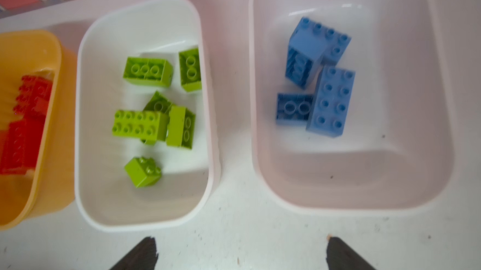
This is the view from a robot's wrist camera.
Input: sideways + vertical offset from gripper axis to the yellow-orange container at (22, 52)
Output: left: 13.3 inches; up: 3.0 inches
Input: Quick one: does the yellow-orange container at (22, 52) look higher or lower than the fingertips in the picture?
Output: higher
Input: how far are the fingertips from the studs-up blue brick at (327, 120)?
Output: 5.7 inches
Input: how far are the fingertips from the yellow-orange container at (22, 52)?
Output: 17.0 inches
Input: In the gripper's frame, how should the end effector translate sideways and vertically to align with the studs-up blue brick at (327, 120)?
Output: right: 3.5 inches; up: 0.9 inches
